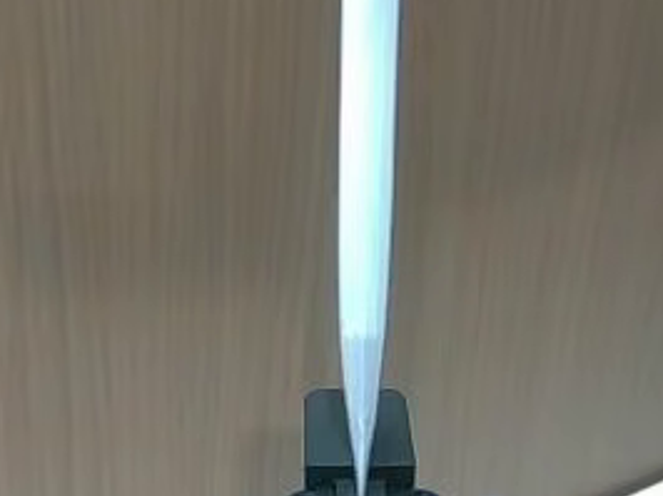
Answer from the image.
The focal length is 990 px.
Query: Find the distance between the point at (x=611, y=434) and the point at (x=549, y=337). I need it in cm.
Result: Straight line: 9 cm.
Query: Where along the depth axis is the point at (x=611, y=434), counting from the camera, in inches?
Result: About 20 in.
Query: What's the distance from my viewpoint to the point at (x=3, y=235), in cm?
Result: About 29 cm from the camera.
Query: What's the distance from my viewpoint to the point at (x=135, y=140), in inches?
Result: Approximately 12 in.
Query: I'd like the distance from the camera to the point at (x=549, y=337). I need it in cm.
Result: Its depth is about 45 cm.
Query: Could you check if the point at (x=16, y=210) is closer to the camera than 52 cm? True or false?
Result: True
